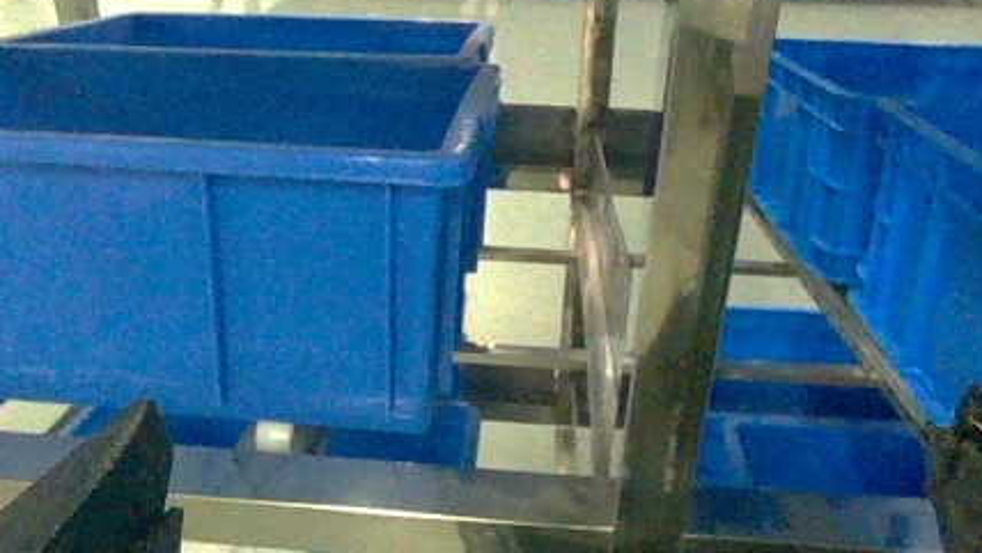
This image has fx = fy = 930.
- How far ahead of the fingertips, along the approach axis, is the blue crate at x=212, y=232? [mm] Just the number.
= 357
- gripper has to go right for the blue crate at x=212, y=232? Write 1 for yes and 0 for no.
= 0
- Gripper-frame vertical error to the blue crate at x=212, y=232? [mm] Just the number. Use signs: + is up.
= -188
